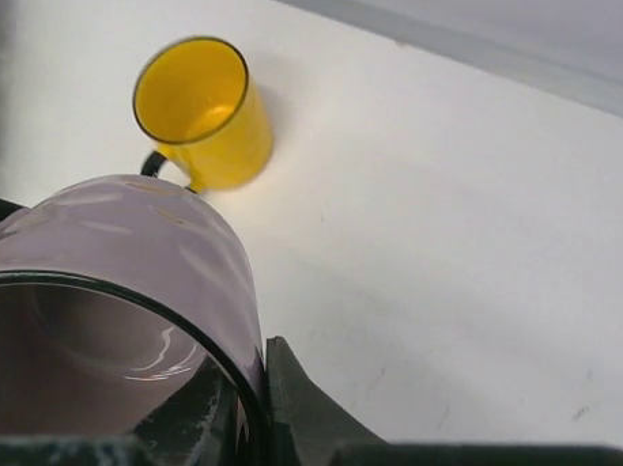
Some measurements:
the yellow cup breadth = 93 mm
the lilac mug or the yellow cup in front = The lilac mug
